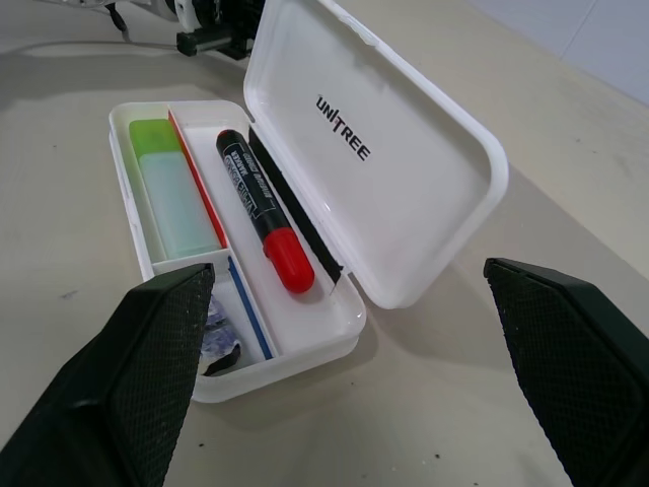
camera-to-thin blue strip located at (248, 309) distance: 19.4 centimeters
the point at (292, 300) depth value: 20.9 centimeters
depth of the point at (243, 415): 16.8 centimeters
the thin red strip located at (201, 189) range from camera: 22.9 centimeters
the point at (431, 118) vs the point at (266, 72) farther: The point at (266, 72)
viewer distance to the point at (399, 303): 18.8 centimeters
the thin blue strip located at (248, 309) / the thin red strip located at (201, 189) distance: 8.0 centimeters
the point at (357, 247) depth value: 20.9 centimeters
